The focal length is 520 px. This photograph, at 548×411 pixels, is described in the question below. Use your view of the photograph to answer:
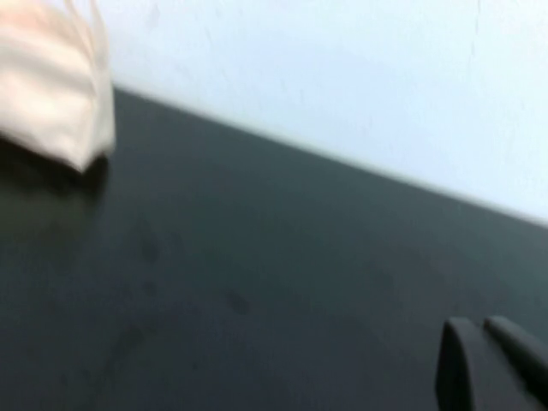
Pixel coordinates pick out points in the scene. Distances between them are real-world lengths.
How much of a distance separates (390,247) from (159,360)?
238mm

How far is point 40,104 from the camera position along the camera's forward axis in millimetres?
406

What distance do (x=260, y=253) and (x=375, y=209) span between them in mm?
156

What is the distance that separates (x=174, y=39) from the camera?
1.915 ft

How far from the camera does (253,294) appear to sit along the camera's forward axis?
1.138 ft

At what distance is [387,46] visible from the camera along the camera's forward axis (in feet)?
1.790

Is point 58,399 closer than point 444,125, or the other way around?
point 58,399

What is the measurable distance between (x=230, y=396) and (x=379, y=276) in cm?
17.5

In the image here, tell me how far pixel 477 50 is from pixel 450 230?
18.8cm

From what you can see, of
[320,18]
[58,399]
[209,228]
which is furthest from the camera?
[320,18]

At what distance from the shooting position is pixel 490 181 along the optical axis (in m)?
0.587

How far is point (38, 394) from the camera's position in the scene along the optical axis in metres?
0.247

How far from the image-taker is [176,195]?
41.2 cm

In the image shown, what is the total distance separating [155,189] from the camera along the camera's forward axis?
1.343 ft

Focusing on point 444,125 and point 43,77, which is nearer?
point 43,77

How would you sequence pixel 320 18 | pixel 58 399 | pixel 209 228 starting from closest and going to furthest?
1. pixel 58 399
2. pixel 209 228
3. pixel 320 18

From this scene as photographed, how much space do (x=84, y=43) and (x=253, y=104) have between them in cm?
22.5

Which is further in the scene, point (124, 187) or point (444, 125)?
point (444, 125)

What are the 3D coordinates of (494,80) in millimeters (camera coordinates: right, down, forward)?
(229, -140, 541)

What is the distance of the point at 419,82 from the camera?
55.6cm

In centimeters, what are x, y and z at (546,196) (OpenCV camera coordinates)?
(30.7, -2.3, 58.7)

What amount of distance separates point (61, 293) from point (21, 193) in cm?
10.1

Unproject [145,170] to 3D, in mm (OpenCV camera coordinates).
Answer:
(-105, -38, 428)
